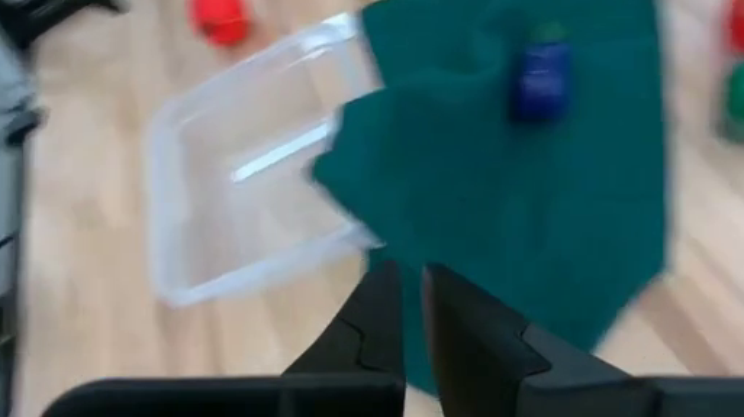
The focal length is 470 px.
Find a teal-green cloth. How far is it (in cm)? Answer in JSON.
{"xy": [524, 203], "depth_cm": 29.7}
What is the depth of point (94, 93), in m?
0.535
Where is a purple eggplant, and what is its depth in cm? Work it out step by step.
Pixel: (540, 89)
Endpoints: (515, 73), (567, 73)
Size in pixels = 567 − 515 = 52 px
Actual size ≈ 3.2 cm
Depth = focal length × actual size / size in pixels = 470 × 3.2 / 52 = 28.9 cm
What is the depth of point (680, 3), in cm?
31.9
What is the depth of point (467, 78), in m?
0.278
